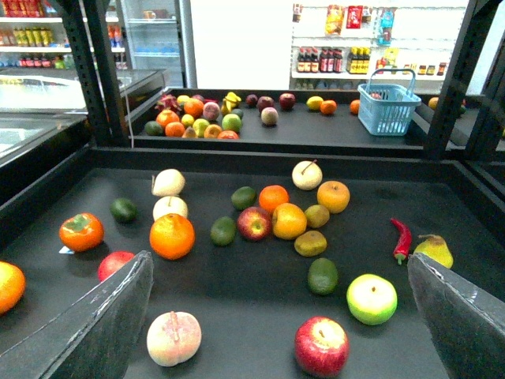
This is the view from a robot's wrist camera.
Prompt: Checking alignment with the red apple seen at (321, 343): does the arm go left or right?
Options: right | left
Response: right

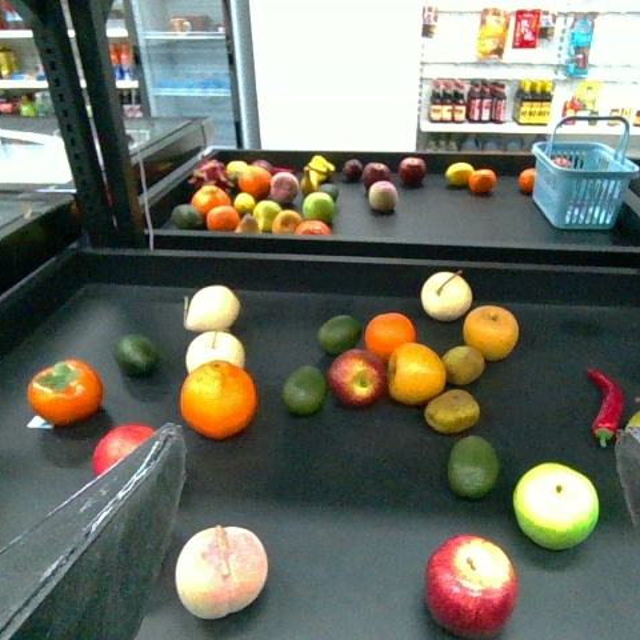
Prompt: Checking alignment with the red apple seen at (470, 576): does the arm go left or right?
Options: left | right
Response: right

